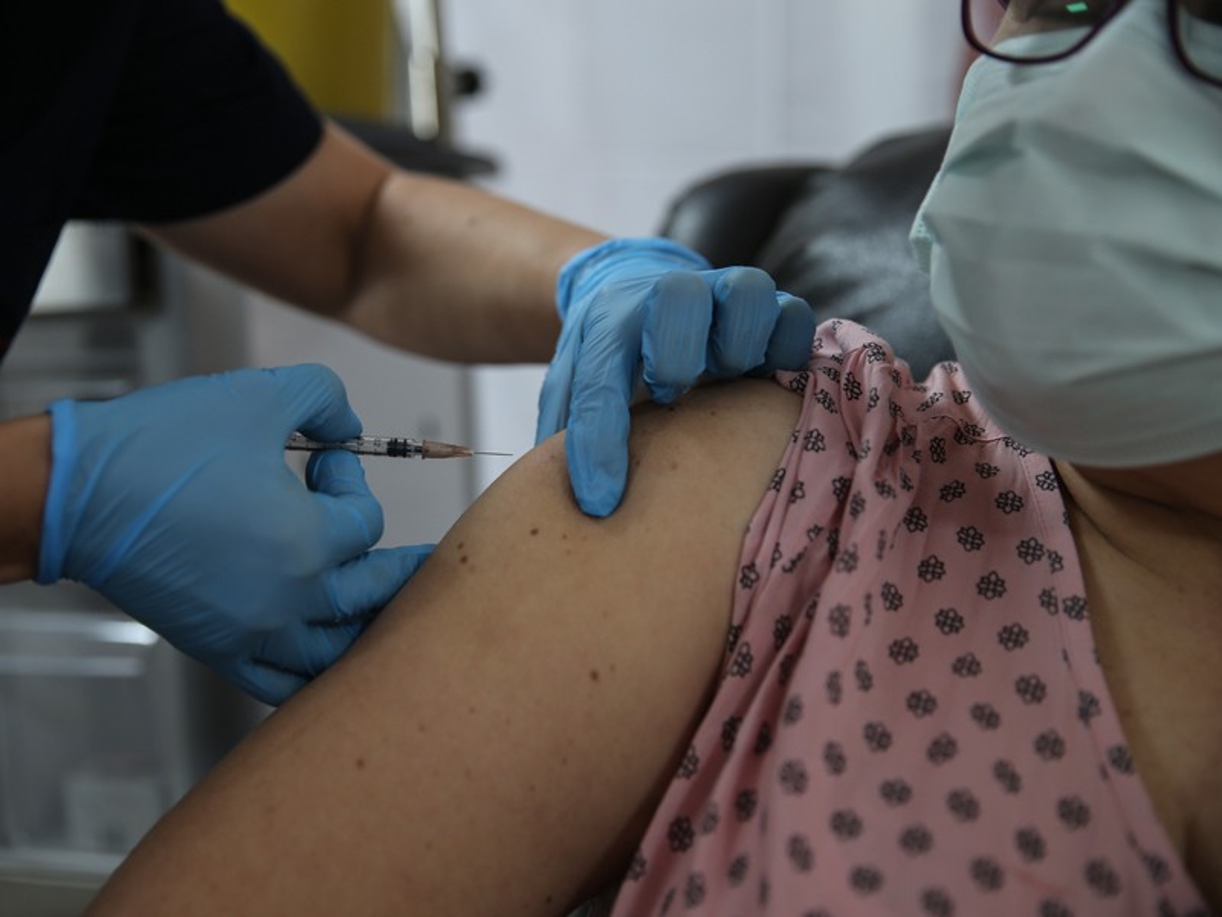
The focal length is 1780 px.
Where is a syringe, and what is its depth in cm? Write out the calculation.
Position in the image: (387, 447)
Edge pixels: (286, 442), (507, 453)
Span in pixels = sqrt((507 - 286)^2 + (453 - 442)^2) = 221 px
Actual span: about 9.5 cm
Depth = focal length * actual span / span in pixels = 1780 * 9.5 / 221 = 76.5 cm
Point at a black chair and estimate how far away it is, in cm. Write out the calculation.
Position in the image: (830, 237)
Edge pixels: (683, 191), (927, 280)
Span in pixels = sqrt((927 - 683)^2 + (280 - 191)^2) = 260 px
Actual span: about 15.5 cm
Depth = focal length * actual span / span in pixels = 1780 * 15.5 / 260 = 106.1 cm
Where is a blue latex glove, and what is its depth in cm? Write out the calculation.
Position in the image: (225, 521)
Edge pixels: (54, 433), (384, 604)
Span in pixels = sqrt((384 - 54)^2 + (604 - 433)^2) = 372 px
Actual span: about 14.9 cm
Depth = focal length * actual span / span in pixels = 1780 * 14.9 / 372 = 71.3 cm
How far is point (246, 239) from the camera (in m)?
1.00
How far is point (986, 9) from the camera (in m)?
0.71
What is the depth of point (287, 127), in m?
0.98
